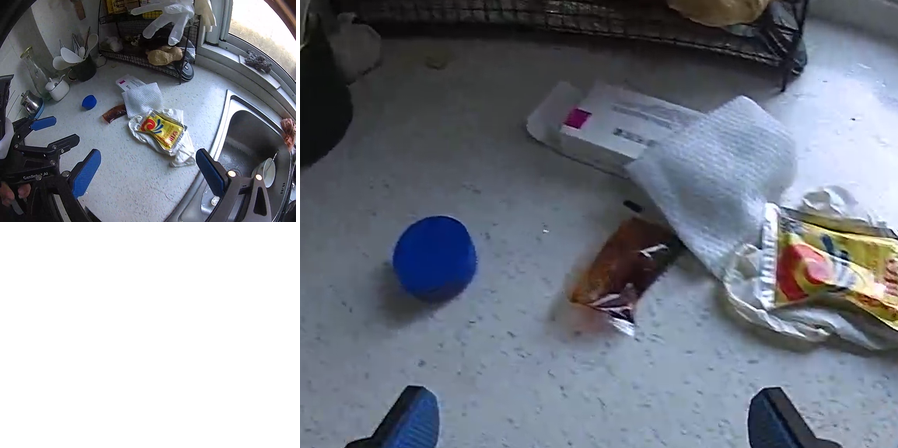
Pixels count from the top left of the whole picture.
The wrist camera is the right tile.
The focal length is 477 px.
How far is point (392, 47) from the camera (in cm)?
36.4
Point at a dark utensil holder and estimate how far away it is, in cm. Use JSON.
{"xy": [302, 103], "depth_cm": 25.9}
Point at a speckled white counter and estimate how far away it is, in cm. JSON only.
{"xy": [551, 437], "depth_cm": 20.9}
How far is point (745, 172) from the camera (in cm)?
24.6
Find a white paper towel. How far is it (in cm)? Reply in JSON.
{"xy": [719, 181], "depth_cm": 24.4}
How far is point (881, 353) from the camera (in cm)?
22.0
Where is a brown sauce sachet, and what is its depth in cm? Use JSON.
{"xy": [621, 273], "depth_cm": 24.1}
